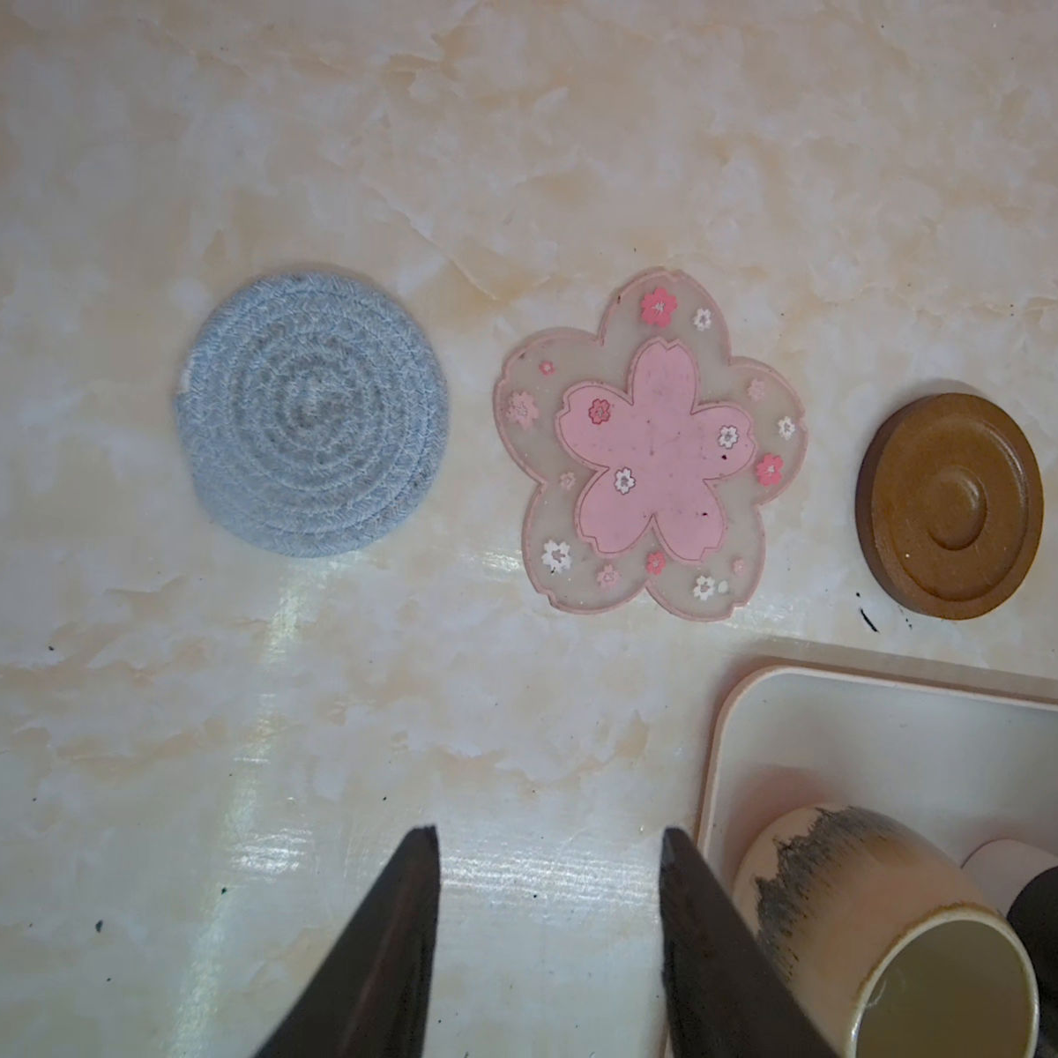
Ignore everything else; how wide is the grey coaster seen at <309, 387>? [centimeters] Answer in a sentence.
The real-world width of the grey coaster seen at <309, 387> is close to 10 centimeters.
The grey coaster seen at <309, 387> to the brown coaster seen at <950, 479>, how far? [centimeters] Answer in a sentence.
The brown coaster seen at <950, 479> lies at a distance from the grey coaster seen at <309, 387> of about 31 centimeters.
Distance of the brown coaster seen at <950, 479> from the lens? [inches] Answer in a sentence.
From the viewpoint of this photo, the brown coaster seen at <950, 479> is 12 inches away.
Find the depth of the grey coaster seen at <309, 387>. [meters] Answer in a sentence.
The grey coaster seen at <309, 387> appears at a camera distance of 0.24 meters.
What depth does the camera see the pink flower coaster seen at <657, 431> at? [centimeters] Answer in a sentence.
The distance between the lens and the pink flower coaster seen at <657, 431> is 28 centimeters.
